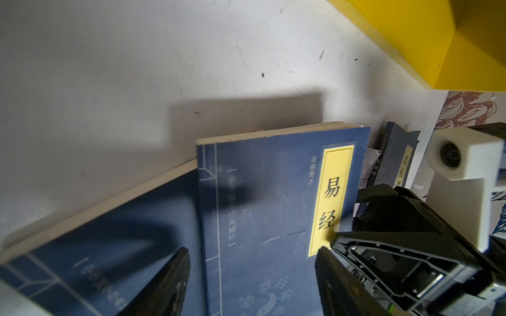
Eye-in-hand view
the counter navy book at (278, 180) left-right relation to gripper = right
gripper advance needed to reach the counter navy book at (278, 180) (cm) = 3.1
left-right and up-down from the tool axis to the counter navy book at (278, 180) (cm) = 1.8 to the right and 2.4 up
